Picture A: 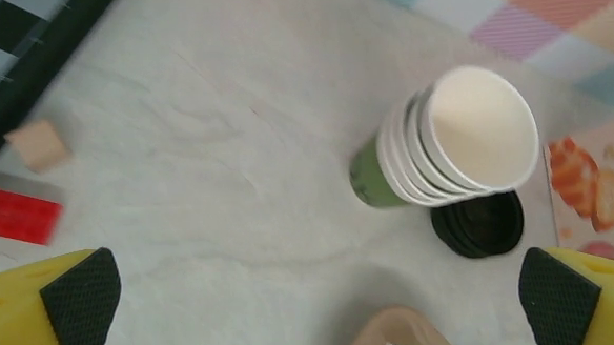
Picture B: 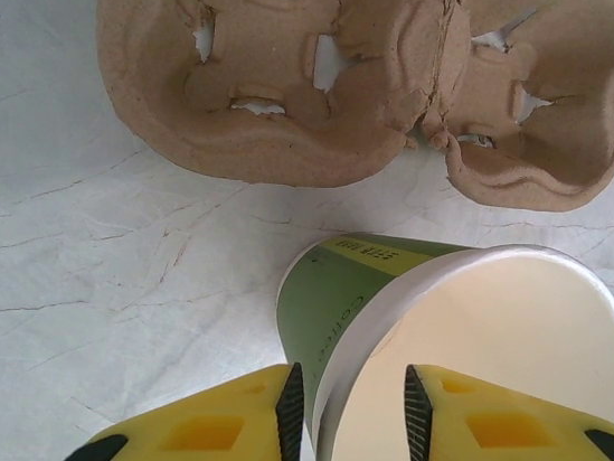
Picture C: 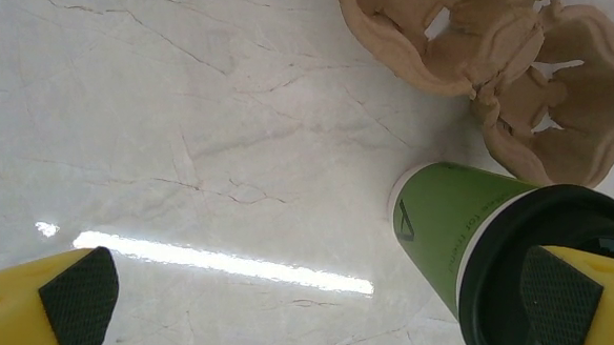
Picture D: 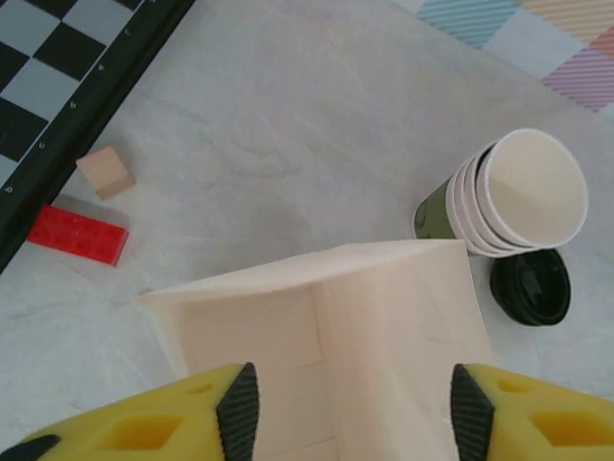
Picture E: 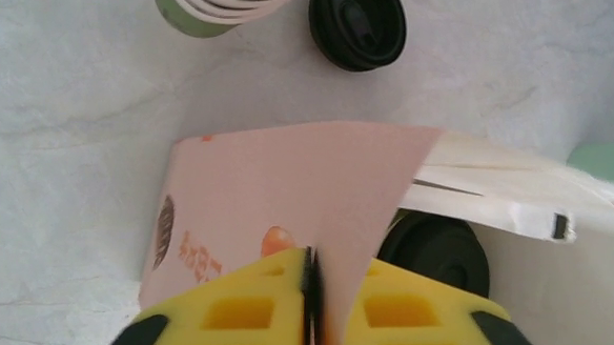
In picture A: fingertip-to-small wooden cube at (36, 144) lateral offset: Left by 0.22 m
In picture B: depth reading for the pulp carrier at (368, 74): 0.17 m
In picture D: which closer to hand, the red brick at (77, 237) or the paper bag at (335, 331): The paper bag
